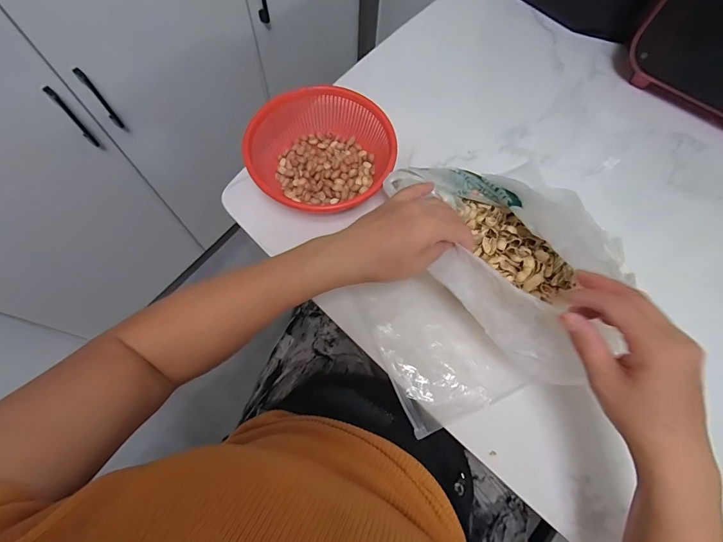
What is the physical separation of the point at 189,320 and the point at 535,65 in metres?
0.621

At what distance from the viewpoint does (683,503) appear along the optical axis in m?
0.246

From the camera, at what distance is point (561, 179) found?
0.521 meters

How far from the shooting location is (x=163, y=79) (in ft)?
2.294

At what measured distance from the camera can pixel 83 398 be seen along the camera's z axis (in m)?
0.237

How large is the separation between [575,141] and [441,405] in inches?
16.79

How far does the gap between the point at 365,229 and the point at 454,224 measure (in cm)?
7.9

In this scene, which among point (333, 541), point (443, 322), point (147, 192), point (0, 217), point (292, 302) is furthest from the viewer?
point (147, 192)

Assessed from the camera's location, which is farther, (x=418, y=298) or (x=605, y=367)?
(x=418, y=298)

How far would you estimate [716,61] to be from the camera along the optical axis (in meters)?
0.517

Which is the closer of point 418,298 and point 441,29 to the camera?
point 418,298

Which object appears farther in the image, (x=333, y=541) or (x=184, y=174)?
(x=184, y=174)

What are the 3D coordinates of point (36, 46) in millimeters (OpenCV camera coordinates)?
(-460, -318, 525)

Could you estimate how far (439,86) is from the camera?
559 millimetres

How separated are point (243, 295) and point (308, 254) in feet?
0.209

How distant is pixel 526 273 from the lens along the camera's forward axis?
0.423m

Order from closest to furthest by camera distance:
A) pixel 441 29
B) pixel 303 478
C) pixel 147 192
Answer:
pixel 303 478, pixel 441 29, pixel 147 192

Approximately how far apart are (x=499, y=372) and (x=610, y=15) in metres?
0.593

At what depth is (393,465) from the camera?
13.61 inches

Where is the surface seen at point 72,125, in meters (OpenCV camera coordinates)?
(-0.503, -0.253, 0.645)

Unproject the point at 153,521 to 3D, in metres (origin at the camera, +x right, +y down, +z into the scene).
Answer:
(-0.110, 0.132, 0.195)

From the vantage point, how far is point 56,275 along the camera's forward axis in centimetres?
86.4

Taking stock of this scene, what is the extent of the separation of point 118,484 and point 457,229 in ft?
0.962
